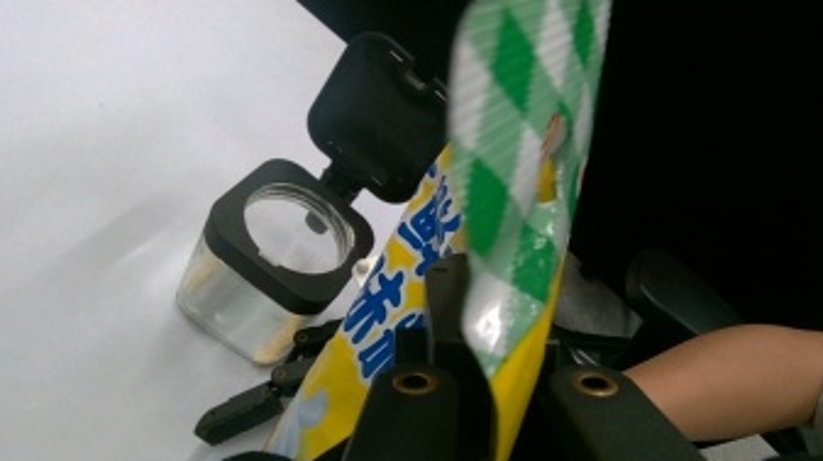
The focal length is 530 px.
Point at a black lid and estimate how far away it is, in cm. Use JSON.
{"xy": [377, 123], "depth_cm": 27.8}
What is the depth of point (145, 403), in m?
0.27
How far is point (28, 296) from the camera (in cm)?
26.3
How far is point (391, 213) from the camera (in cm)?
43.6
